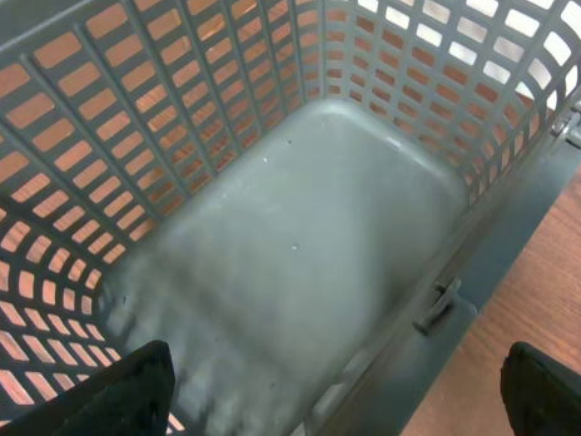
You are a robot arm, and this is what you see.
Out of the surface at (35, 183) and the surface at (497, 226), the one further from the camera is the surface at (35, 183).
The distance from the camera to the surface at (214, 58) is 14.7 in.
When the surface at (21, 208) and the surface at (352, 351) are compared by distance to the camera, the closer is the surface at (21, 208).
As far as I can tell, the surface at (256, 306) is 16.0 in from the camera.
The estimated depth of the surface at (272, 424) from the camera is 14.1 in.
The 3D distance between the surface at (272, 424) and the surface at (497, 226) comes to 11.6 in.
